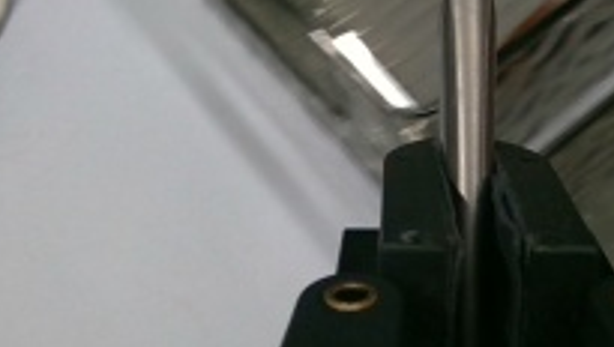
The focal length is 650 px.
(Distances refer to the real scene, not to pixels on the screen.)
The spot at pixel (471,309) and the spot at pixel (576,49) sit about 5.5 inches from each other.
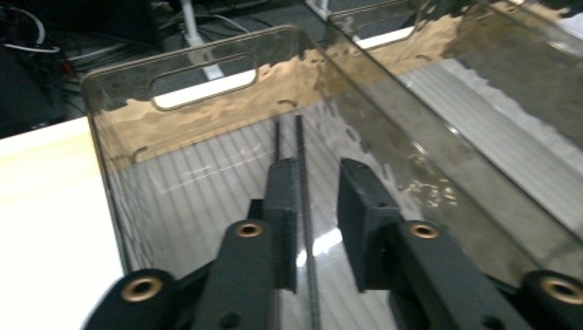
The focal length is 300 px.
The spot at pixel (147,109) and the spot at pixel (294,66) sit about 4.8 inches from each other.
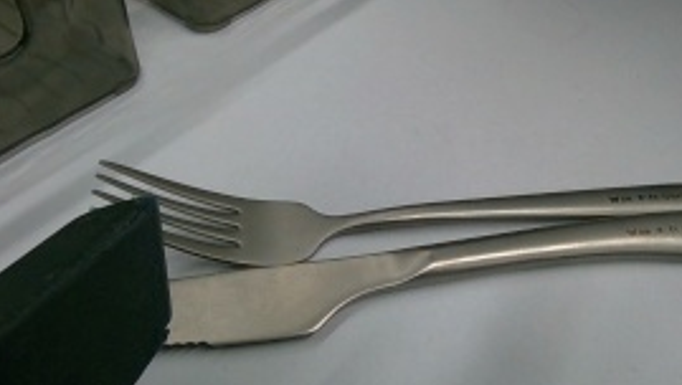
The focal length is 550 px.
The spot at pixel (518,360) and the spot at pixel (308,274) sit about 2.5 inches from each other.
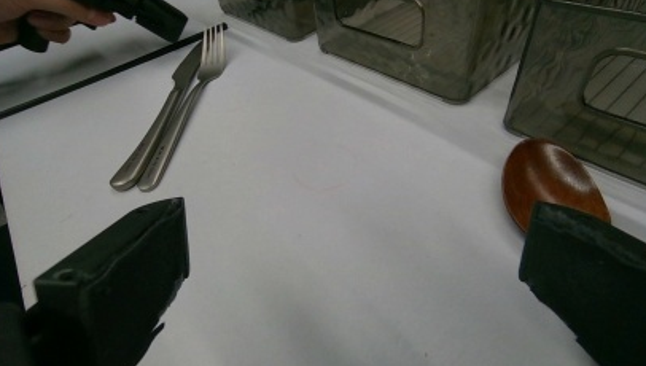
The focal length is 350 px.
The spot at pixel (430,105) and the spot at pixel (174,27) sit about 10.5 inches from each other.
